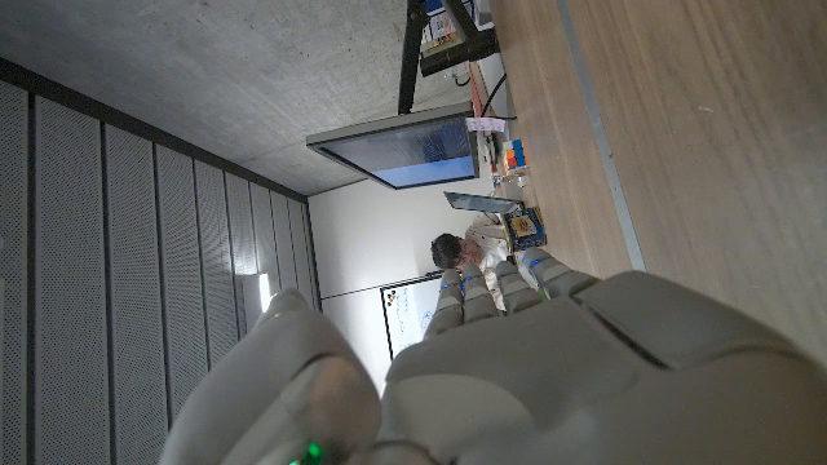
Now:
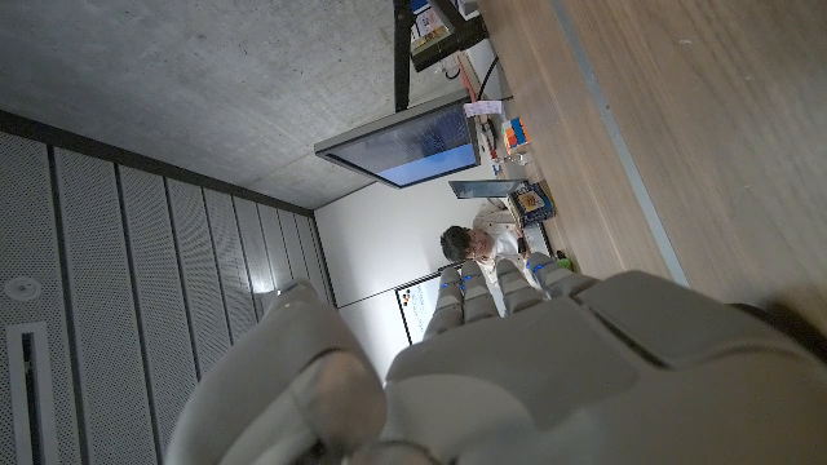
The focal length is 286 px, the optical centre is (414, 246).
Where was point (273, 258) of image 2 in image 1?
[260, 243]
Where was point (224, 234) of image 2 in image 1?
[211, 212]
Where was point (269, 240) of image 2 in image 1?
[258, 224]
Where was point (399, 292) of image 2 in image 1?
[384, 291]
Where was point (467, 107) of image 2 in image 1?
[469, 121]
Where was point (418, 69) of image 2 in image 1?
[424, 74]
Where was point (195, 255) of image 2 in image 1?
[178, 232]
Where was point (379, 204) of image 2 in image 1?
[374, 201]
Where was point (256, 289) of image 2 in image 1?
[238, 274]
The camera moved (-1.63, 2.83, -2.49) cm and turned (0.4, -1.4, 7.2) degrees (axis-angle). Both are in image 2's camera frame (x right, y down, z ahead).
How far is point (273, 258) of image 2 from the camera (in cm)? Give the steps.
In image 1: (260, 243)
Lens distortion: small
Corrected for the turn = (260, 243) rotated by (-0.4, 1.4, -7.2) degrees = (270, 264)
Shift in y = 264 - 258 = 6 px, too small to triangulate
Estimated depth ≈ 201.5 cm
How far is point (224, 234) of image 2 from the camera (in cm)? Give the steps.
In image 1: (211, 212)
Lens distortion: small
Corrected for the turn = (211, 212) rotated by (-0.4, 1.4, -7.2) degrees = (219, 239)
Shift in x = 219 - 224 = -5 px, too small to triangulate
Estimated depth ≈ 170.1 cm
